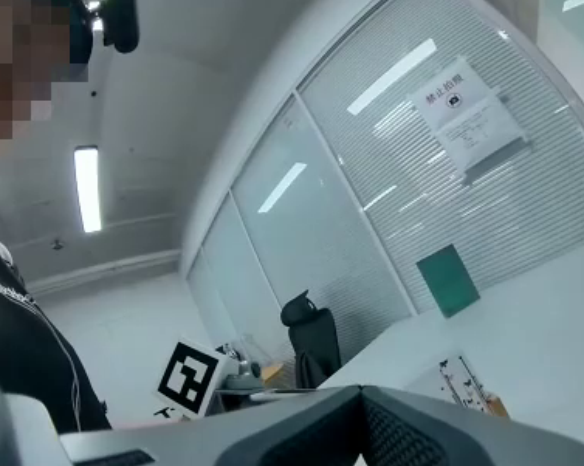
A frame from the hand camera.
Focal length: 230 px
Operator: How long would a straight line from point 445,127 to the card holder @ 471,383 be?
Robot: 1.07 metres
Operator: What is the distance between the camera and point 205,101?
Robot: 2.74 metres
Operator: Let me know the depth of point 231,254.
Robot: 2.53 metres
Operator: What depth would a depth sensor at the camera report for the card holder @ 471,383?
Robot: 0.18 metres
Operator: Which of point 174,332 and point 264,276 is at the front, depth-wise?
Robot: point 264,276
